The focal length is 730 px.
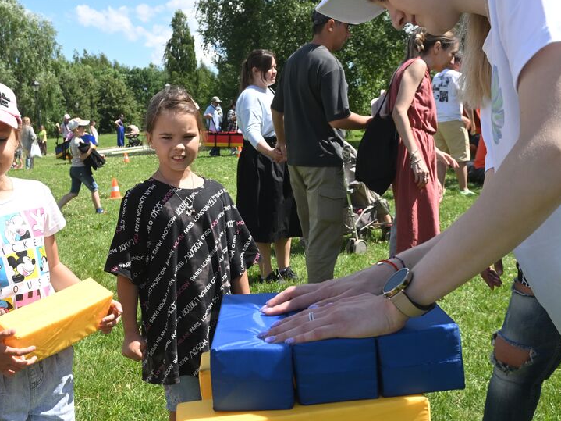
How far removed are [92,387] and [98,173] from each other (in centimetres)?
1733

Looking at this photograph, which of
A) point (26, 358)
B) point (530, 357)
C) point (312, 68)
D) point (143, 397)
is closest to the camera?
point (26, 358)

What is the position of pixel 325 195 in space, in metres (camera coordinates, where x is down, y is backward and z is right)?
(-0.12, -5.98, 0.36)

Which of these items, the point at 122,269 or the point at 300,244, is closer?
the point at 122,269

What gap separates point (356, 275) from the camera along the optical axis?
6.87ft

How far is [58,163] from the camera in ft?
93.3

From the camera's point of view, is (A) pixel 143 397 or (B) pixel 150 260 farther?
(A) pixel 143 397

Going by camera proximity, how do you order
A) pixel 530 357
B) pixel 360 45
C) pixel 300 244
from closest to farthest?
pixel 530 357 → pixel 300 244 → pixel 360 45

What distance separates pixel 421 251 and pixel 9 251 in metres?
1.60

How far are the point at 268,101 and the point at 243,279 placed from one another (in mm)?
4605

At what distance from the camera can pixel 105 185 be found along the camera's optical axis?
703 inches

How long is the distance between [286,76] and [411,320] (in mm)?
4460

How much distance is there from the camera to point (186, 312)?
10.3 ft

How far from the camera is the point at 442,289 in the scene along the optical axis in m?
1.62

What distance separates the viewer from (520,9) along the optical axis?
1434 mm

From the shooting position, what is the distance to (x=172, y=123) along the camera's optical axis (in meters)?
3.22

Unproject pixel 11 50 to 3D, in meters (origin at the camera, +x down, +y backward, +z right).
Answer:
(-11.16, -49.16, -18.69)

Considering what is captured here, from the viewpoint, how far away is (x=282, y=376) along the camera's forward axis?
1725 millimetres

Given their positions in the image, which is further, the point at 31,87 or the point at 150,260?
the point at 31,87

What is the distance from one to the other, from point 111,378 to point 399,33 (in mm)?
35413

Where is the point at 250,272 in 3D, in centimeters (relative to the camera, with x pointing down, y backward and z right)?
(64, -757, -32)

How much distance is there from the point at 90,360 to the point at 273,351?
404 centimetres

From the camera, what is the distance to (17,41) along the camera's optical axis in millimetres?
49144
